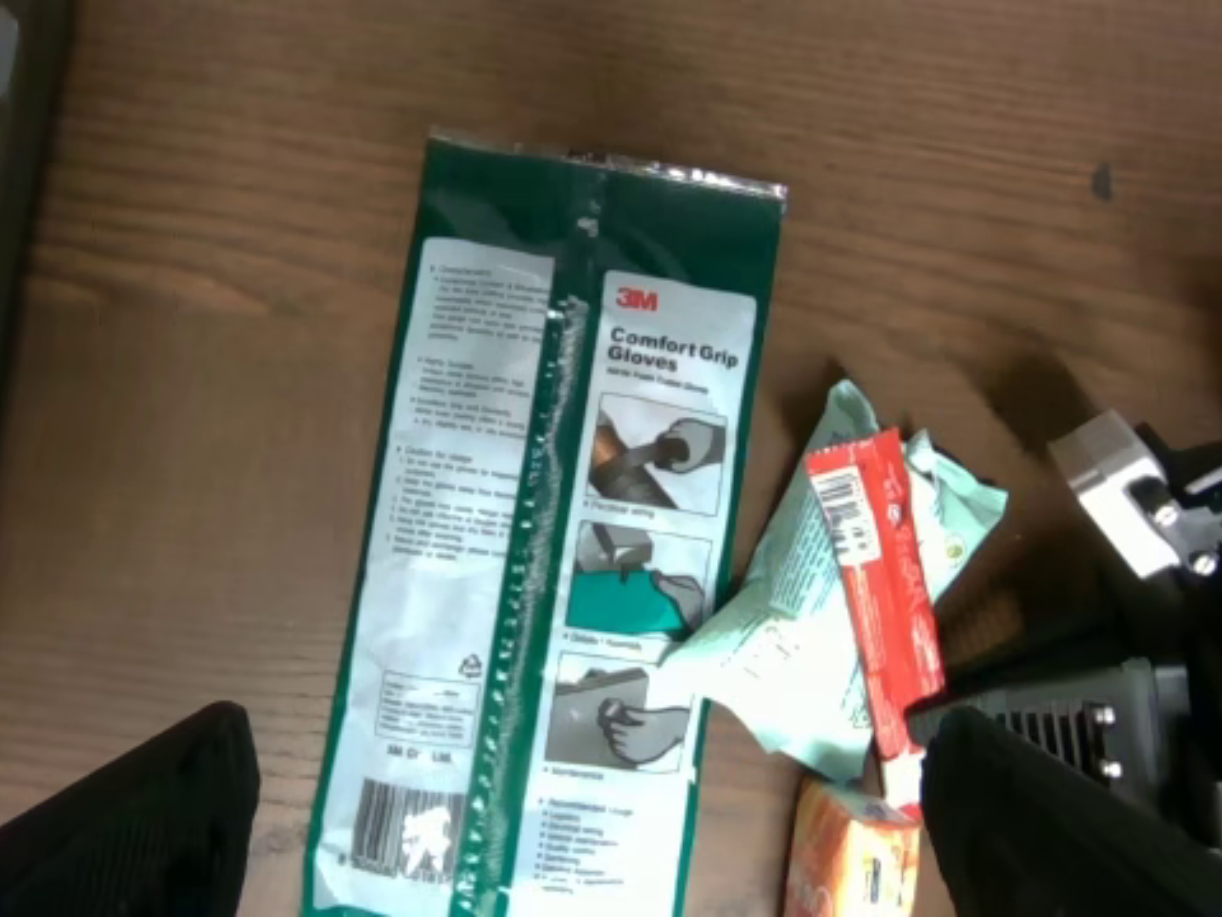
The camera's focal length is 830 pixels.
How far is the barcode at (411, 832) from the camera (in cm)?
27.7
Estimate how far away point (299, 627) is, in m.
0.295
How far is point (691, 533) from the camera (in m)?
0.301
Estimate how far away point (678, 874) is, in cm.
29.2
